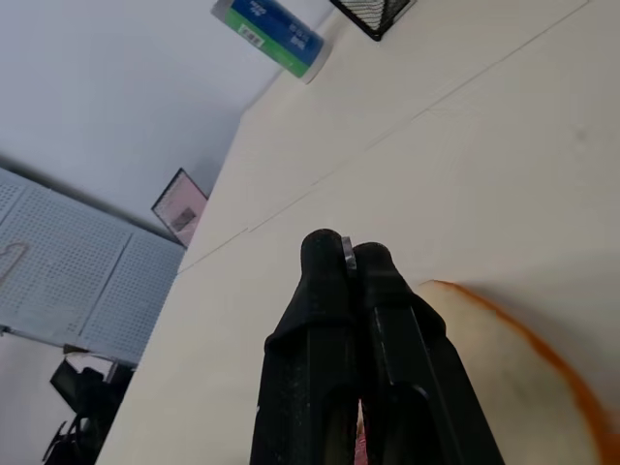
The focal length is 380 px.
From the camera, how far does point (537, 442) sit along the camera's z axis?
3.86 inches

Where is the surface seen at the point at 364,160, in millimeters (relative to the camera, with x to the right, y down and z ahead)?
(42, -55, 288)

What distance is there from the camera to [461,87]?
0.230 m

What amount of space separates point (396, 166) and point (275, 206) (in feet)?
0.621

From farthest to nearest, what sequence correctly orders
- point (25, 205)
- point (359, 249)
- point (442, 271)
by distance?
point (25, 205)
point (442, 271)
point (359, 249)

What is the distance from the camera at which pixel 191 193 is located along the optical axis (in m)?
1.103

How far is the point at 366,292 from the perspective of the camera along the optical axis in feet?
0.241

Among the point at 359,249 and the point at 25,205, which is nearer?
the point at 359,249

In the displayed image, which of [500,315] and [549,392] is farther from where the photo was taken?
[500,315]

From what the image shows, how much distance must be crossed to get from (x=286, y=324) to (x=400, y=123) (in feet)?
0.763

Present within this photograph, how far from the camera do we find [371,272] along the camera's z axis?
8.0cm

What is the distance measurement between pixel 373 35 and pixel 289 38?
16.3 cm

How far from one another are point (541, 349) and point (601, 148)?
78 mm

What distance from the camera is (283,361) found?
0.064 m

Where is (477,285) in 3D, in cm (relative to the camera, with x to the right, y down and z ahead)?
(6.6, 2.1, 15.1)

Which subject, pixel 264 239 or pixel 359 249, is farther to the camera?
pixel 264 239

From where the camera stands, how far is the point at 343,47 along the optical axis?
1.569 ft

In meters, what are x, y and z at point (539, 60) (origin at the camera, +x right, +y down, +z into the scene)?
(0.113, -0.085, 0.187)

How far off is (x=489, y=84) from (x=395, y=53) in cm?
15.0

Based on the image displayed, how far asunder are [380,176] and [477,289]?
126 millimetres

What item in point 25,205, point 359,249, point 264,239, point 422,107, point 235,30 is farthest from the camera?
point 25,205

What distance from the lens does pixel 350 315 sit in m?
0.066

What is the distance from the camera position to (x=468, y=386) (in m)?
0.060
